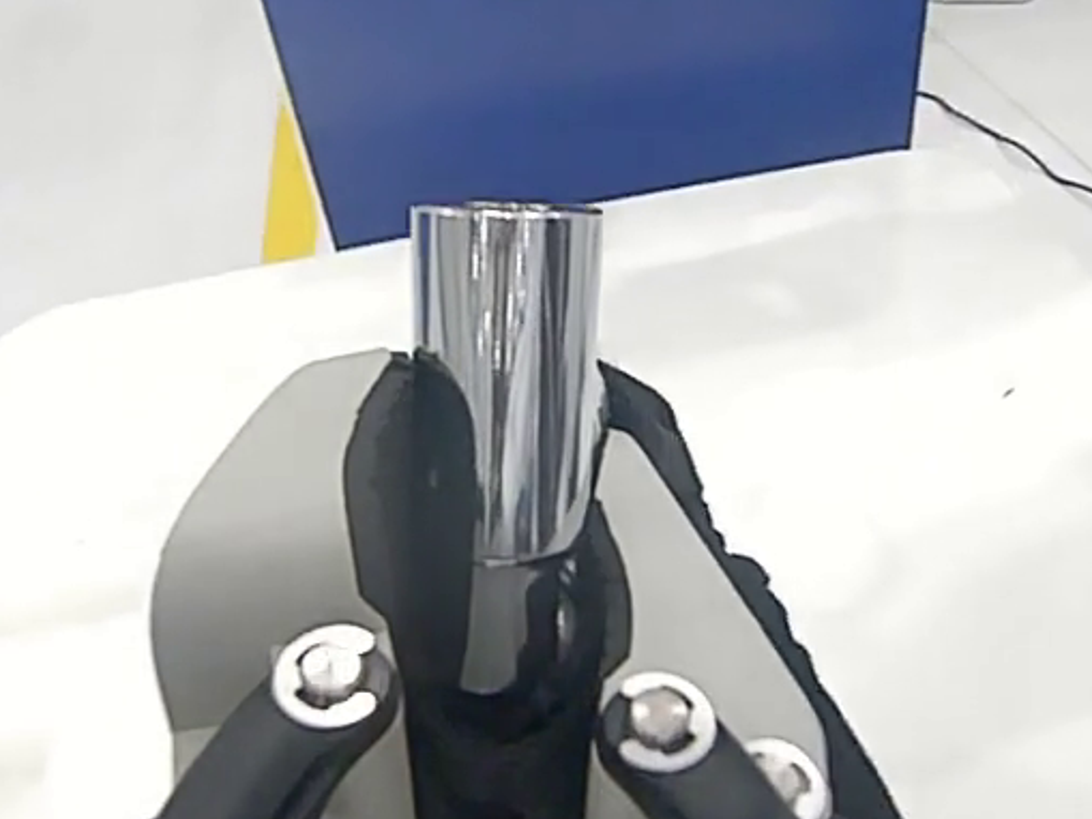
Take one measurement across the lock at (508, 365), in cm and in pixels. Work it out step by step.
Physical size: about 3.9 cm
Opposite edges: (504, 201), (513, 566)
Apparent size = sqrt((513 - 504)^2 + (566 - 201)^2) = 365 px
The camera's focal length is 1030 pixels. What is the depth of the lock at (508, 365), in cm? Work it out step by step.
Depth = focal length * physical size / apparent size = 1030 * 3.9 / 365 = 11.0 cm
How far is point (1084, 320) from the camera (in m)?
0.481
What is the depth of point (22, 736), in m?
0.352
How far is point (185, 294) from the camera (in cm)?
61.4
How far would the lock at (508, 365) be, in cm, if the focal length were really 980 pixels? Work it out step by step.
Depth = focal length * physical size / apparent size = 980 * 3.9 / 365 = 10.5 cm
